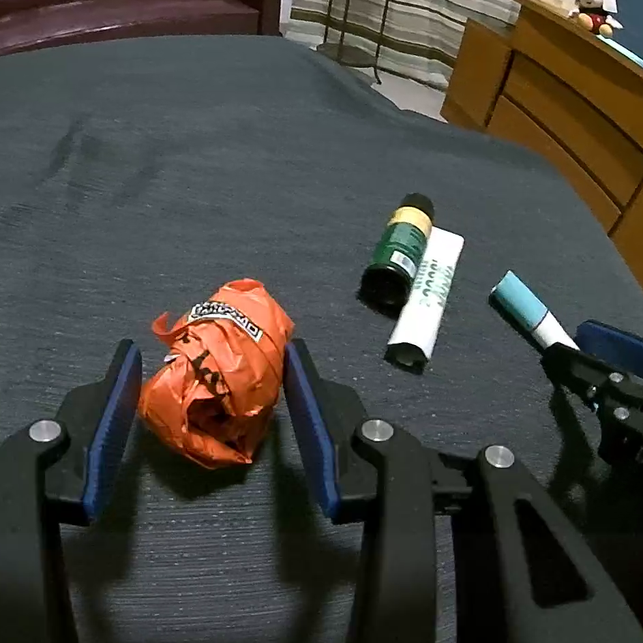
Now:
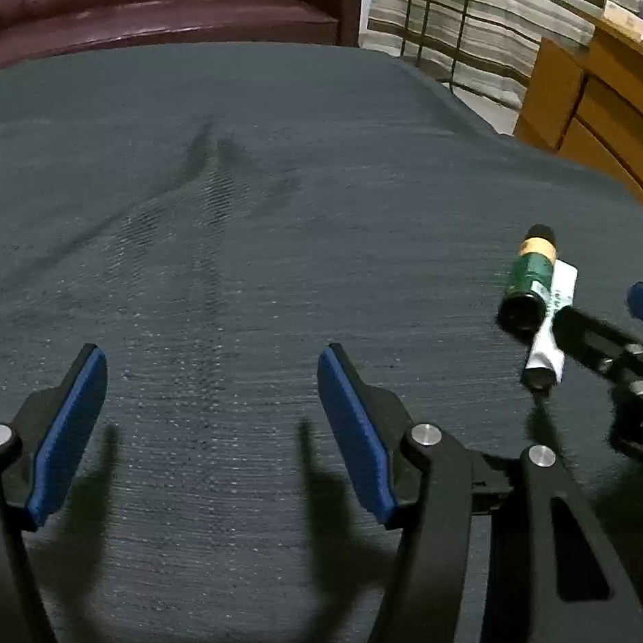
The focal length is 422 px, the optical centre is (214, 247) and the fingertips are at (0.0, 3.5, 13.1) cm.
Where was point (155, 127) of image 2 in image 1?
[39, 126]
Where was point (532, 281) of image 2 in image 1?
[393, 252]
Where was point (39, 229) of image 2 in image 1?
out of view
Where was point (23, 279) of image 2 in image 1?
out of view
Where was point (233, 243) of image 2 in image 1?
[84, 234]
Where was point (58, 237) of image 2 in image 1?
out of view
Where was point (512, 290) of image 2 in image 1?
[372, 262]
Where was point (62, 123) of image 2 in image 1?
out of view
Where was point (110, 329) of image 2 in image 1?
out of view
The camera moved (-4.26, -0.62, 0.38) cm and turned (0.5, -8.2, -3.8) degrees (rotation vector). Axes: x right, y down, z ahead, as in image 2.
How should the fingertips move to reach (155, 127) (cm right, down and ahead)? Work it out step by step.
In image 1: (39, 126)
Lens distortion: too large to triangulate
Depth by eye ≈ 28.9 cm
Right of the camera ≈ -4.2 cm
Down from the camera ≈ -8.6 cm
From the fingertips = (right, down, depth) - fingertips = (-4.2, -8.6, 28.9) - (0.0, 3.5, 13.1) = (-4.2, -12.1, 15.8) cm
Would closing now pinch that exact spot? no
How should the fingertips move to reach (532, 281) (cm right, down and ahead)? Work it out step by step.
In image 1: (393, 252)
Lens distortion: too large to triangulate
Depth by eye ≈ 15.3 cm
Right of the camera ≈ 14.6 cm
Down from the camera ≈ 1.6 cm
From the fingertips = (right, down, depth) - fingertips = (14.6, 1.6, 15.3) - (0.0, 3.5, 13.1) = (14.6, -1.9, 2.2) cm
Would closing now pinch that exact spot? no
